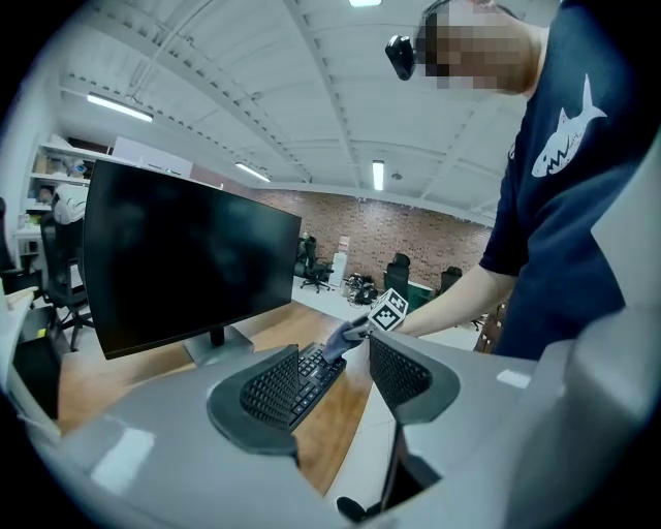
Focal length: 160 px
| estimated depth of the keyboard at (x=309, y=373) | 0.38 m |
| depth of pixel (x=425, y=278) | 3.69 m |
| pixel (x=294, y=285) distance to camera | 3.37 m |
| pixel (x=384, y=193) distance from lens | 3.83 m |
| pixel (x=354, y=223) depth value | 4.16 m |
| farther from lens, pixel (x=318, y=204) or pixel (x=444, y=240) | pixel (x=318, y=204) |
